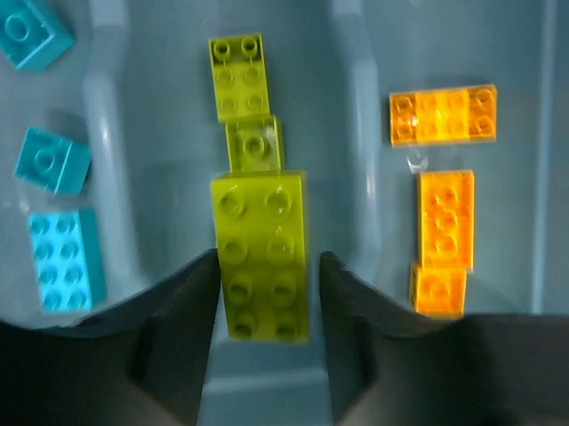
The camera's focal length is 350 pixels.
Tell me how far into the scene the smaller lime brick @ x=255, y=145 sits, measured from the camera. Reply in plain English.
It's about 20.7 cm away.
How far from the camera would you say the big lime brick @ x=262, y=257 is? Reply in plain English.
The depth is 13.2 cm.
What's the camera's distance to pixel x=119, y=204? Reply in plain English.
I'd say 16.1 cm.
